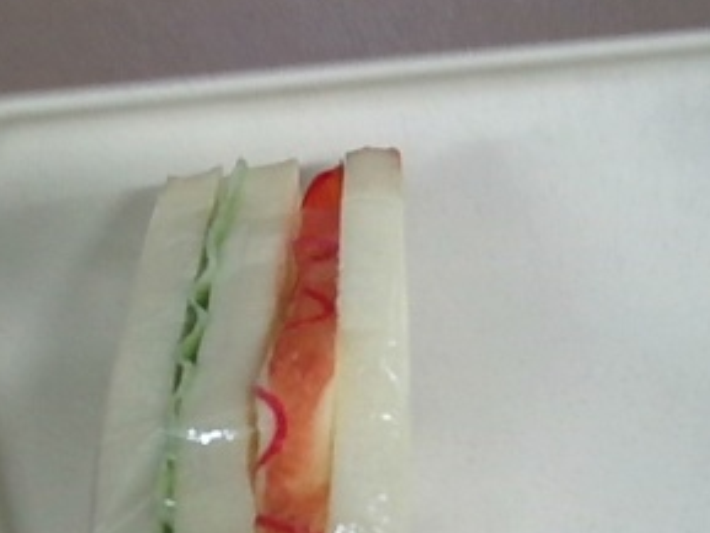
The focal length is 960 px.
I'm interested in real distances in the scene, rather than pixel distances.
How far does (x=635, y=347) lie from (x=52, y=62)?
15.9 cm

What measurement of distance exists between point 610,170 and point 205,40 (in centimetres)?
10.3

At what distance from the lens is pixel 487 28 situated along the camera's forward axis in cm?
23.0

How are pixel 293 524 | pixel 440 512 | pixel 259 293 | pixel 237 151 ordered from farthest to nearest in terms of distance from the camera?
pixel 440 512, pixel 237 151, pixel 259 293, pixel 293 524

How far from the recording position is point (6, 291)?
0.732 feet

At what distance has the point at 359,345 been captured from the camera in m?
0.163

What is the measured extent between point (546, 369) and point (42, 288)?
0.127 meters

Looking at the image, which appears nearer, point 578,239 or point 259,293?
point 259,293

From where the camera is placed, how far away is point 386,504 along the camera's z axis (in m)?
0.147

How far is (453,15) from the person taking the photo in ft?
0.748

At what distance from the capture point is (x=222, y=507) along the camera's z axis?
0.144 meters

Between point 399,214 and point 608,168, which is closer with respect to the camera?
point 399,214

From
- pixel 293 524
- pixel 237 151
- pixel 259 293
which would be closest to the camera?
pixel 293 524

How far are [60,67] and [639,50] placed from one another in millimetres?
136

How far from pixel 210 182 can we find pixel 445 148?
0.064 meters

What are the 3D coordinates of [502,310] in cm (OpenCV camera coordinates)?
(3.7, 1.1, 24.2)

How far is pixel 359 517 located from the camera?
0.473 feet

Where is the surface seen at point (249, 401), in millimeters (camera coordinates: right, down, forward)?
(-17, 22, 156)

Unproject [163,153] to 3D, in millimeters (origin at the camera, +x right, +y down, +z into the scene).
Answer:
(-44, -26, 222)

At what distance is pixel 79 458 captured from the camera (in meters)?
0.233

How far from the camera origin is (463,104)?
9.11 inches

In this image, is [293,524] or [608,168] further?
[608,168]

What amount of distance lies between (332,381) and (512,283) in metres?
0.095
